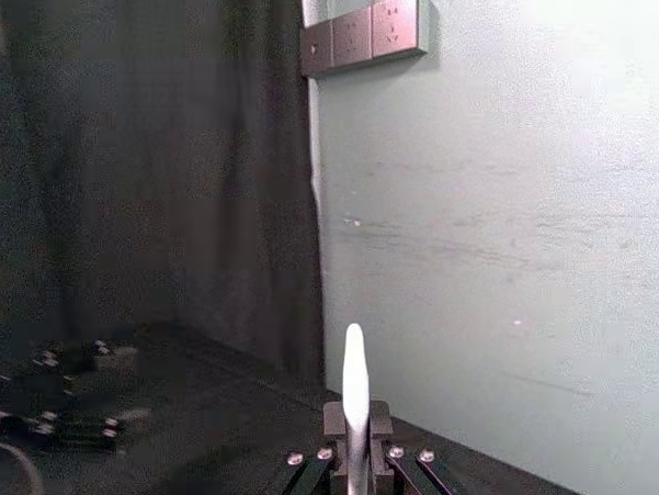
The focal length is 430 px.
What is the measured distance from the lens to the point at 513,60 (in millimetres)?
644

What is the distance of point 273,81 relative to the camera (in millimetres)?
867

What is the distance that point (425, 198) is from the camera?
30.41 inches

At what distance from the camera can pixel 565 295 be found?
2.112 feet

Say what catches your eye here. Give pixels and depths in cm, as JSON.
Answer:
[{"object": "spoon handle", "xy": [354, 385], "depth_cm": 14.9}]

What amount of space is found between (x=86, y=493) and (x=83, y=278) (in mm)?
474

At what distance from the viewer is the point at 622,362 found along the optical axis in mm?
607

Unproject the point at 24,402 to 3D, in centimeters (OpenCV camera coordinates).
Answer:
(-22.9, 11.6, 31.8)

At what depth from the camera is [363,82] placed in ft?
2.70

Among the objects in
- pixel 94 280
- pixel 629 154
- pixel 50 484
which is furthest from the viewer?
pixel 94 280

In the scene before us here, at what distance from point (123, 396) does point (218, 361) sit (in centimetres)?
14.6

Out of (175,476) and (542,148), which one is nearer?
(175,476)

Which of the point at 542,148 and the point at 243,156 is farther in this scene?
the point at 243,156

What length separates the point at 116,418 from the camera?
1.072ft

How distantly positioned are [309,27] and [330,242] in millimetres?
429

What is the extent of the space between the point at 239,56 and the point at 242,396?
636mm

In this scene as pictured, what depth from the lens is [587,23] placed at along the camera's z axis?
0.58 metres

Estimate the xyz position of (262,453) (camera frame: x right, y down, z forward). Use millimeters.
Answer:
(-69, 214, 442)
